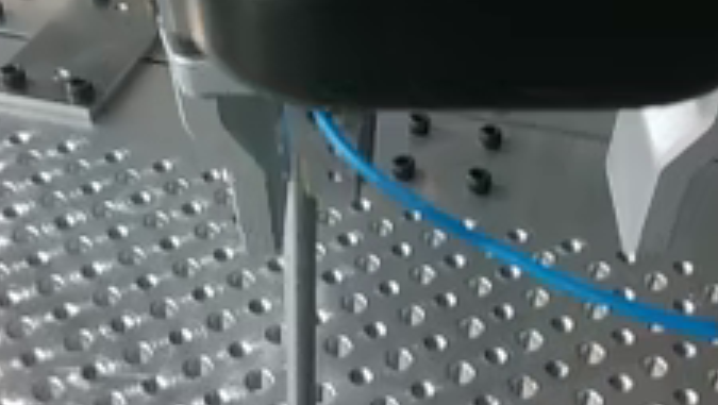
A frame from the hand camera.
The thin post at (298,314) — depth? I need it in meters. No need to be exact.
About 0.24 meters.

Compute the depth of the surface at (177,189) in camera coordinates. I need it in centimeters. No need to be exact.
About 37 centimeters.

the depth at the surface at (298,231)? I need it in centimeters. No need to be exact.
About 22 centimeters.

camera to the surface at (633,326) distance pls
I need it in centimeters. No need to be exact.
About 32 centimeters.

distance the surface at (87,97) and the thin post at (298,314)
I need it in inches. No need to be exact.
About 8 inches.

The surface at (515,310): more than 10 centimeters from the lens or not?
Yes.

